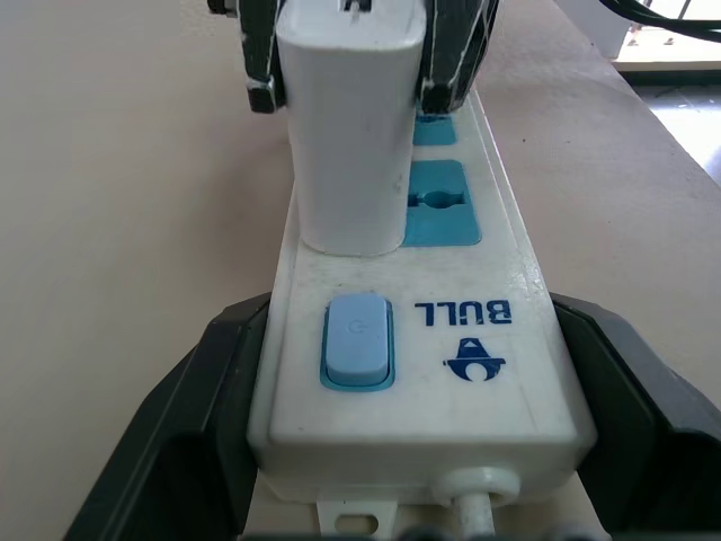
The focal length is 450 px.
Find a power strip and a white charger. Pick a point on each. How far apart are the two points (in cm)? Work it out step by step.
Power strip: at (451, 339), depth ≈ 8.4 cm
White charger: at (350, 135), depth ≈ 7.3 cm
Gap across the image ≈ 4.0 cm
Depth gap = 8.4 - 7.3 = 1.1 cm
Distance = √(gap across the image² + depth gap²) = √(4.0² + 1.1²) = 4.1 cm
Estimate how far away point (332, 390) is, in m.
0.077
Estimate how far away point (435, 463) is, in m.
0.076
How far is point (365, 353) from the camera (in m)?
0.079
